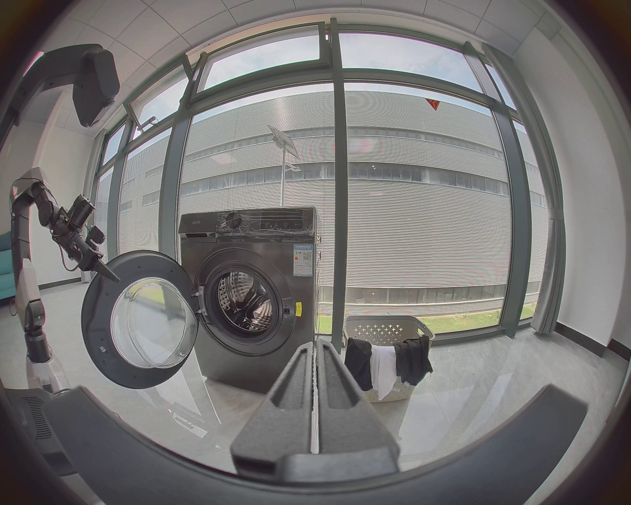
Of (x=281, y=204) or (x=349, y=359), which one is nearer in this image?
(x=349, y=359)

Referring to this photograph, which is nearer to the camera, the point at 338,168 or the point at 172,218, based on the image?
the point at 338,168

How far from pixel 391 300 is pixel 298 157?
1.16 metres

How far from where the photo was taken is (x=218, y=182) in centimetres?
120.2

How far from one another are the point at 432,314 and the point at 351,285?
0.64 metres

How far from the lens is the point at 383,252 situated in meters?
1.03

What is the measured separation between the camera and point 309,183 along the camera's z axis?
1.09 meters

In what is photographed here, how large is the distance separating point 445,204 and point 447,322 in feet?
2.75

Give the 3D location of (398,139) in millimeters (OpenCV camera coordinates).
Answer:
(561, -766, 953)

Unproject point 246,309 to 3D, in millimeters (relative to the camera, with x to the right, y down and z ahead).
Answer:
(-347, 285, 805)

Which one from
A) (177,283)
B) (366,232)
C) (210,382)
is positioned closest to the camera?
(177,283)

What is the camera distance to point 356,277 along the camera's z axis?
1.06 meters

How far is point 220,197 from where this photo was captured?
1206 millimetres

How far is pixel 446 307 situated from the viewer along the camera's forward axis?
1.00m

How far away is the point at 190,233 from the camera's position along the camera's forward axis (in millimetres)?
601

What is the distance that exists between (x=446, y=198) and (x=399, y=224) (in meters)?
0.41

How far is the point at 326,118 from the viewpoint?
1.05 metres

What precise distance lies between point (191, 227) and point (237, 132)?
105.2 centimetres

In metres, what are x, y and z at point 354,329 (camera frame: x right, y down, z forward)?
(0.201, 0.393, 0.814)

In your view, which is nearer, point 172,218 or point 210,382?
point 210,382

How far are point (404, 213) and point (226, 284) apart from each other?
1097 mm

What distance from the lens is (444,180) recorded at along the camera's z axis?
94.7 cm

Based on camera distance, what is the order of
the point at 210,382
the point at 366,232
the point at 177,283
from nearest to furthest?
the point at 177,283
the point at 210,382
the point at 366,232
